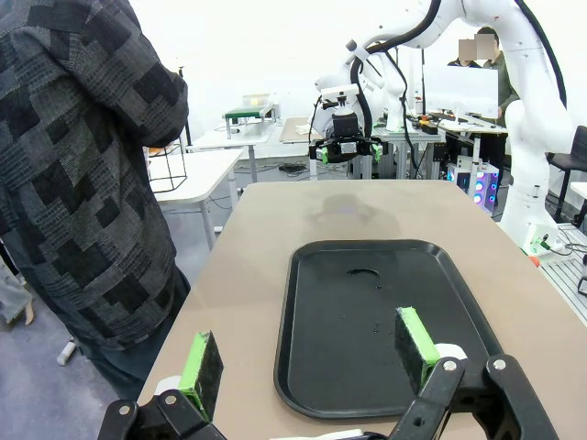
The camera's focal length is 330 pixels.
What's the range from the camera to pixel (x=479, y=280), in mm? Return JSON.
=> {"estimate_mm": 469}
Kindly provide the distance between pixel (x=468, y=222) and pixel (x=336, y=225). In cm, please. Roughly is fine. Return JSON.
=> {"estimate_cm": 29}
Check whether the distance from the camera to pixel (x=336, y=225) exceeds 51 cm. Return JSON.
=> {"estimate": true}
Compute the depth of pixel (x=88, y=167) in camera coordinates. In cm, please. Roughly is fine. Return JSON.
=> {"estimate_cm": 36}
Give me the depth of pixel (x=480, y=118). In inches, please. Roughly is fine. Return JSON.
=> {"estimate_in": 89}
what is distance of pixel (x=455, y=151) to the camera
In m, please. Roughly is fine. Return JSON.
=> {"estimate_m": 2.55}
